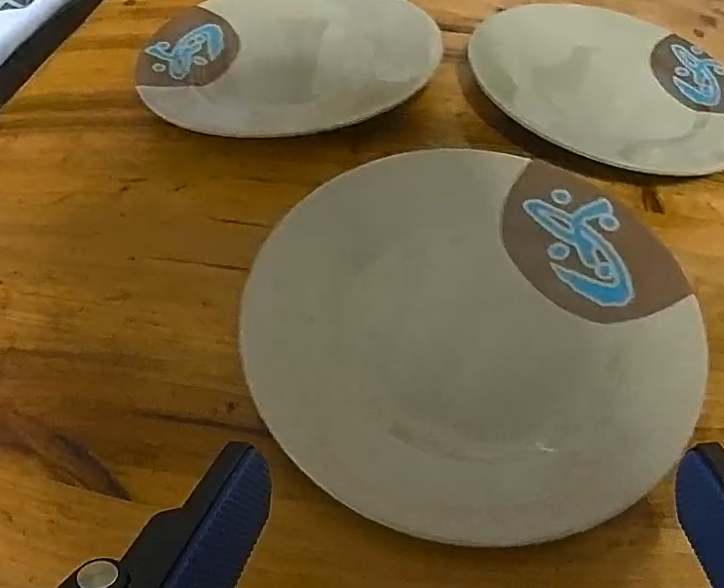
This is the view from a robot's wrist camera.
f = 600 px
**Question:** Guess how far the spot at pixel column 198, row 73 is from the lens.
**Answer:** 27.2cm

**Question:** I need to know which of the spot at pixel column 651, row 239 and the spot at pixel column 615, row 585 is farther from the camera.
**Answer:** the spot at pixel column 651, row 239

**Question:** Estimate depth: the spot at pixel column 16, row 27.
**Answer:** 36.6cm

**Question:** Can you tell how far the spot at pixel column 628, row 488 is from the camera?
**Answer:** 14.7cm

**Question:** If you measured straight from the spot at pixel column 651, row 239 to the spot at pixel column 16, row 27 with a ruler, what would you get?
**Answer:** 44.6cm

